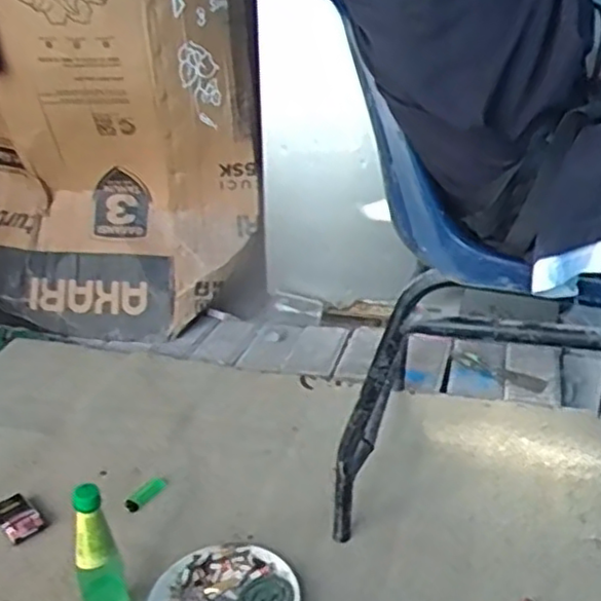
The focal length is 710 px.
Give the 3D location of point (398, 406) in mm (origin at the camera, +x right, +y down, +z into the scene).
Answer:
(191, 207, 1382)

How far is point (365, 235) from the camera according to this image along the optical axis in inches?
64.00

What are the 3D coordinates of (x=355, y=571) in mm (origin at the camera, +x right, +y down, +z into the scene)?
(77, 375, 970)

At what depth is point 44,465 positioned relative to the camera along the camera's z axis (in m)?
1.241

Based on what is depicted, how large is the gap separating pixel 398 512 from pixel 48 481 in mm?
595

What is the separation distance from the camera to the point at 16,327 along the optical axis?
1.704 m

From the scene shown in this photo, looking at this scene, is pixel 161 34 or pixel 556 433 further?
pixel 161 34

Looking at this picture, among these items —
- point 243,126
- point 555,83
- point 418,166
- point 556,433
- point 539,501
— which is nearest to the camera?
point 555,83

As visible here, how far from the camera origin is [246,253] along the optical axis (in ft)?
5.576

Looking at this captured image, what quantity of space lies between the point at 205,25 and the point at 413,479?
0.977 m

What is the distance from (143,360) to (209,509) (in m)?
0.546

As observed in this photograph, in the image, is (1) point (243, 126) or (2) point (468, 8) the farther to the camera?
(1) point (243, 126)

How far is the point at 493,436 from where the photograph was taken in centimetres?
127.2

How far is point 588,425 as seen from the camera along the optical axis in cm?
128.3

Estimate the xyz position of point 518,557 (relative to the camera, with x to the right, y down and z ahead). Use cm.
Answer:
(31.3, 36.9, 101.1)

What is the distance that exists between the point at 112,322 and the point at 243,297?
1.055ft

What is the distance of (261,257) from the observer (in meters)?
1.739

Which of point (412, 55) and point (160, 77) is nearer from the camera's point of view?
point (412, 55)

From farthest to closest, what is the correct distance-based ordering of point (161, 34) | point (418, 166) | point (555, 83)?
point (161, 34), point (418, 166), point (555, 83)

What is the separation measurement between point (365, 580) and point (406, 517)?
0.497 feet

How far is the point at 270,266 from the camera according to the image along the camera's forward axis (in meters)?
1.738

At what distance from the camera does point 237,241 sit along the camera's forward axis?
1688 mm

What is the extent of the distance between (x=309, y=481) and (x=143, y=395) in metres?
0.393
